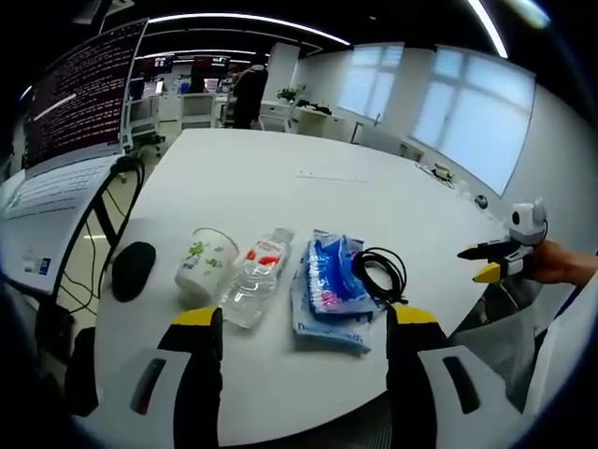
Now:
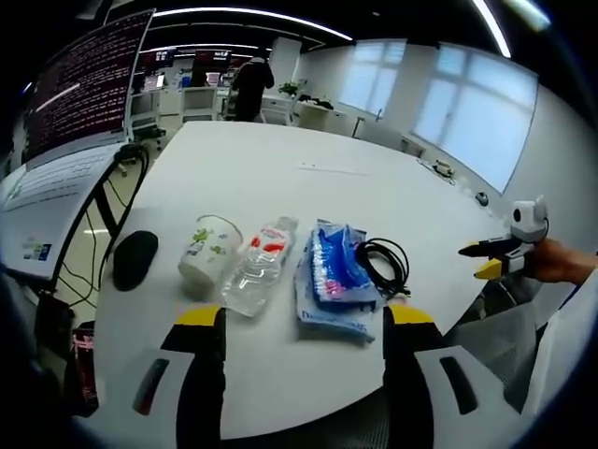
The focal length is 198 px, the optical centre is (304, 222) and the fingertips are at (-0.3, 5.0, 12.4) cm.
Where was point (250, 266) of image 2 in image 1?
[246, 279]
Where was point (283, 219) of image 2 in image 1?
[279, 231]
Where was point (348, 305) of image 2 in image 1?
[345, 316]
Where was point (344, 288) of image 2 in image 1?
[340, 300]
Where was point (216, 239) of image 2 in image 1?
[212, 253]
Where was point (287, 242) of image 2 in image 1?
[282, 255]
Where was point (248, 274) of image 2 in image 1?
[243, 287]
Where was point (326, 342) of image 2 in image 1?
[322, 354]
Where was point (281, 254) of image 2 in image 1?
[277, 267]
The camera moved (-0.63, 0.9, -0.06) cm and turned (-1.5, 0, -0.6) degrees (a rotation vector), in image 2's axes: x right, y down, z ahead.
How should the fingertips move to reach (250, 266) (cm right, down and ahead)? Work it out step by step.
In image 1: (246, 279)
Lens distortion: small
Corrected for the turn = (246, 279) rotated by (1.5, 0, 0.6) degrees = (246, 273)
Shift in y = 273 - 266 = 7 px, too small to triangulate
Estimated depth ≈ 22.1 cm
Right of the camera ≈ -6.3 cm
Down from the camera ≈ 5.0 cm
Offset = (right, down, depth) - fingertips = (-6.3, 5.0, 22.1) - (-0.3, 5.0, 12.4) = (-6.0, 0.0, 9.7) cm
Is that point where the fingertips would close? no
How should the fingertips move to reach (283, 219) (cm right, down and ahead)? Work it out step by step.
In image 1: (279, 231)
Lens distortion: small
Corrected for the turn = (279, 231) rotated by (1.5, 0, 0.6) degrees = (279, 226)
Shift in y = 226 - 219 = 7 px, too small to triangulate
Estimated depth ≈ 31.4 cm
Right of the camera = (x - centre x) · depth / focal length = (283 - 304) · 31.4 / 198 = -3.3 cm
Down from the camera = (y - centre y) · depth / focal length = (219 - 222) · 31.4 / 198 = -0.5 cm
Offset = (right, down, depth) - fingertips = (-3.3, -0.5, 31.4) - (-0.3, 5.0, 12.4) = (-3.0, -5.5, 19.0) cm
Is that point where the fingertips would close? no
